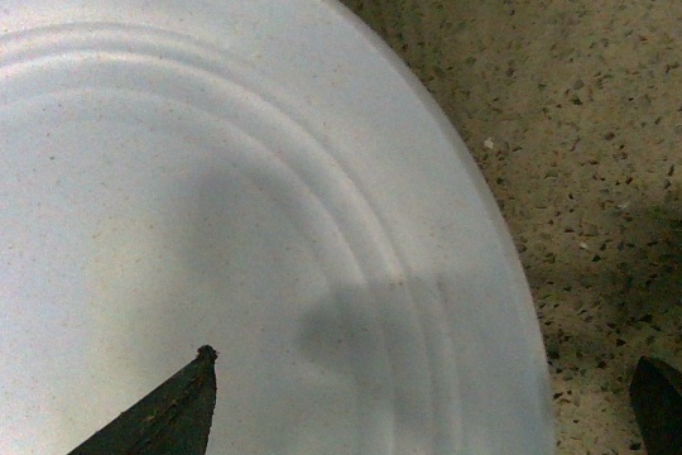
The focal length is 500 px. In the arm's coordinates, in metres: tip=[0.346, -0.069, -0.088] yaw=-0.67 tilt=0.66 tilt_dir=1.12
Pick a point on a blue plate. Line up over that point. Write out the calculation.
Blue plate: at (201, 240)
Going straight down, the gripper lands at: (418, 368)
Error right in the image ≈ -0.052 m
Error up in the image ≈ 0.028 m
Image right, in the arm's axes = (cos(yaw), sin(yaw)) = (cos(-0.67), sin(-0.67)) = (0.784, -0.621)
Image up, in the arm's axes = (-sin(yaw), cos(yaw)) = (0.621, 0.784)
Move = error right × image right + error up × image up = -0.052 × (0.784, -0.621) + 0.028 × (0.621, 0.784) = (-0.023, 0.054) m
Target = tip + move = (0.346, -0.069) + (-0.023, 0.054) = (0.323, -0.015) m
Length of the move = √((-0.023)² + 0.054²) = 0.059 m
Lined up before the move (within 0.02 m)? 0.059 ≥ 0.02, so no
